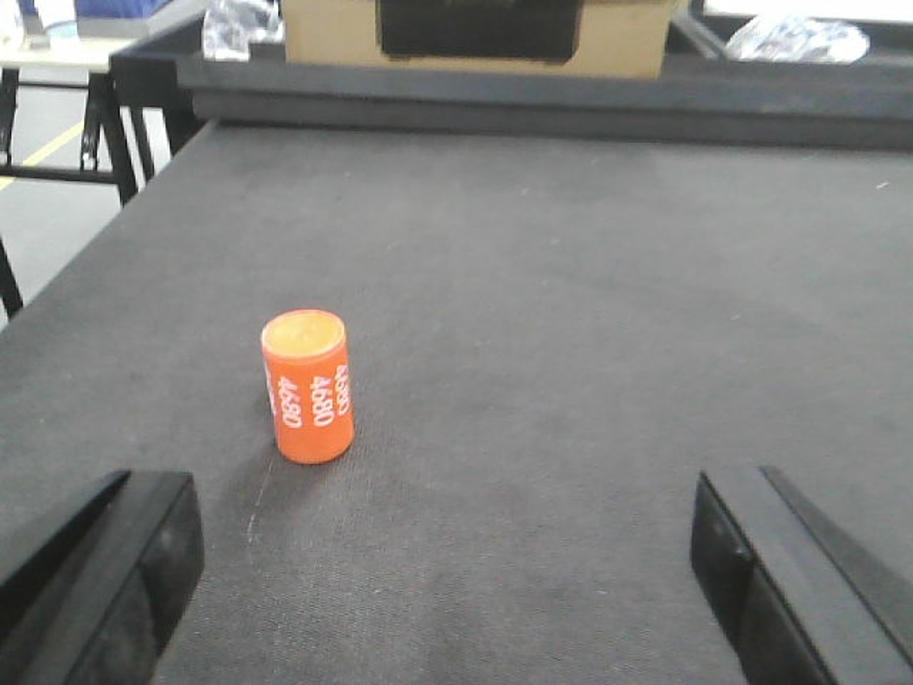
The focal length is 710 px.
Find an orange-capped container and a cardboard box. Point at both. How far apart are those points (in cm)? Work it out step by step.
Orange-capped container: pixel (305, 356), depth ≈ 37.6 cm
Cardboard box: pixel (616, 42), depth ≈ 86.8 cm
Offset across the image ≈ 45.4 cm
Depth offset = 86.8 - 37.6 = 49.2 cm
Total distance = √(offset across the image² + depth offset²) = √(45.4² + 49.2²) = 66.9 cm
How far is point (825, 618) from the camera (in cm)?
7.7
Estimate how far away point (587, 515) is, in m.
0.392
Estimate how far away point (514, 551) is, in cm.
37.0
